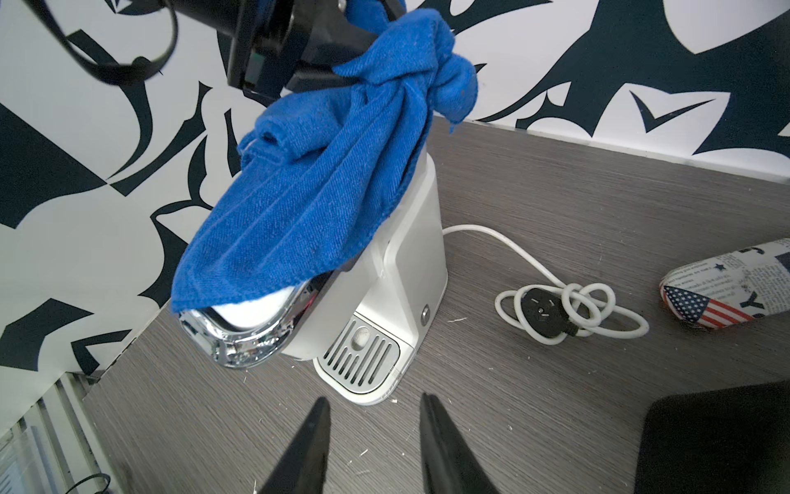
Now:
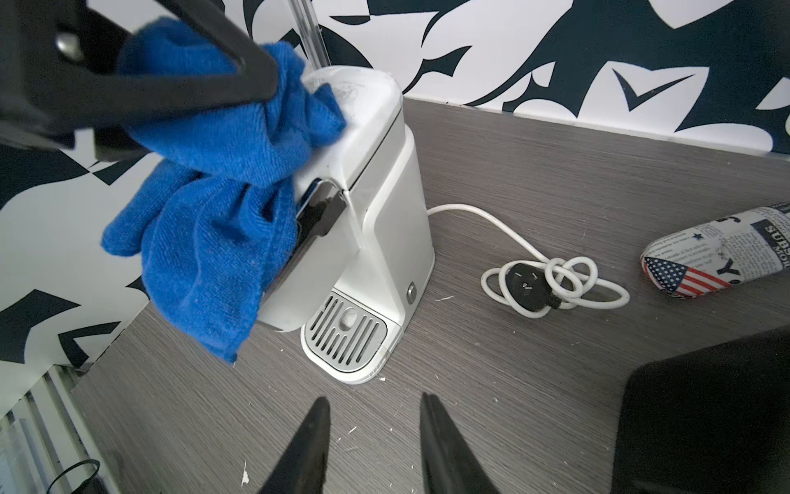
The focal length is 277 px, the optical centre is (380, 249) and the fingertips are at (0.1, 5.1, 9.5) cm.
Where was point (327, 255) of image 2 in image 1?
[348, 287]
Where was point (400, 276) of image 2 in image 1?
[416, 299]
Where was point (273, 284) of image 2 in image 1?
[300, 323]
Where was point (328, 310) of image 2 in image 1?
[342, 331]
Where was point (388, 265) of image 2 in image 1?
[405, 289]
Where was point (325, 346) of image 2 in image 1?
[337, 365]
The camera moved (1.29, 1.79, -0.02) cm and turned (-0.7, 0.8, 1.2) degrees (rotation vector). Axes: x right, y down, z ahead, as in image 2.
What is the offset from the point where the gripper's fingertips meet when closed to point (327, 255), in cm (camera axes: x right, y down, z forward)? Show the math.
Same point in image 1: (348, 287)
Lens distortion: small, but non-square pixels can throw off triangulation
Depth by eye: about 18.1 cm
Right of the camera = (x - centre x) * depth / focal length = (327 - 380) * 18.1 / 277 = -3.5 cm
Down from the camera = (y - centre y) * depth / focal length = (255 - 249) * 18.1 / 277 = 0.4 cm
Offset = (right, down, depth) - fingertips = (-3.5, 0.4, 18.1) - (0.1, 5.1, 9.5) = (-3.6, -4.7, 8.6) cm
Is that point where the fingertips would close? no
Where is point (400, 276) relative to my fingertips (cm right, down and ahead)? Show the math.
Same point in image 1: (416, 299)
Lens distortion: small, but non-square pixels can throw off triangulation
Depth by eye: about 27.2 cm
Right of the camera: about 2.0 cm
Down from the camera: about 2.5 cm
Offset = (right, down, depth) - fingertips = (2.0, 2.5, 27.2) - (0.1, 5.1, 9.5) = (1.9, -2.6, 17.7) cm
Is that point where the fingertips would close? no
